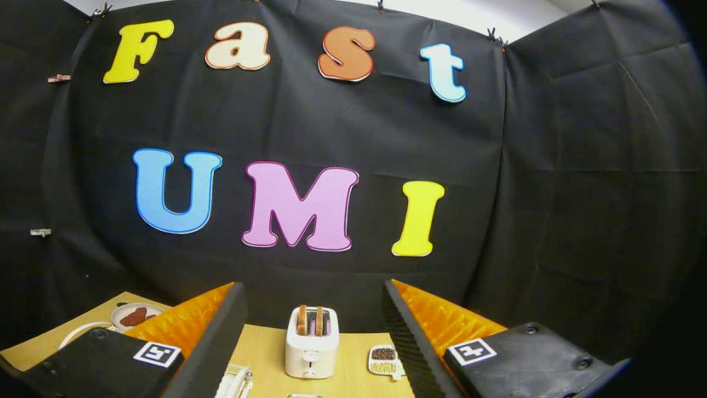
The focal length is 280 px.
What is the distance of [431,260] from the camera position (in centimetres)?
96.7

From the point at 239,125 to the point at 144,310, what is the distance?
783mm

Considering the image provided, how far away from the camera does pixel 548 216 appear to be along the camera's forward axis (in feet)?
2.645

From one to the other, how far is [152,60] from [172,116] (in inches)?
11.43

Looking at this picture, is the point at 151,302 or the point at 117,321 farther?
the point at 151,302

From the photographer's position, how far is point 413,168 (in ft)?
2.996

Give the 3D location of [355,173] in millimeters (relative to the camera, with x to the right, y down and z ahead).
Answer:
(7, -91, 872)

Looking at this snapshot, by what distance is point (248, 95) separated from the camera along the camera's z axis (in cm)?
78.1

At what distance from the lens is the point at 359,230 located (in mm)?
896

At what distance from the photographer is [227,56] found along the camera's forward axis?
2.461 feet

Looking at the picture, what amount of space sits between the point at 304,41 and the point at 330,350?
103.9 centimetres

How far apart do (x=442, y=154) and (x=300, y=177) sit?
19.44 inches

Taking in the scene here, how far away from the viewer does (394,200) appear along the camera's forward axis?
910 mm

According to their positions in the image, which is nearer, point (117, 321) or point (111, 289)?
point (117, 321)

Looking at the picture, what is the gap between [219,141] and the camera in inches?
30.77

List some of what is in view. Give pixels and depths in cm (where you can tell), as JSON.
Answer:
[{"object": "wire dish rack", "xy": [231, 396]}, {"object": "white toaster", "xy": [312, 345], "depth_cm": 54.5}, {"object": "white plate", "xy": [135, 316], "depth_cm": 60.1}, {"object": "divided dish", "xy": [383, 360], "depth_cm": 66.8}]

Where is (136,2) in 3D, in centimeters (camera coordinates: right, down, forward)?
(-94.8, -99.4, 63.4)
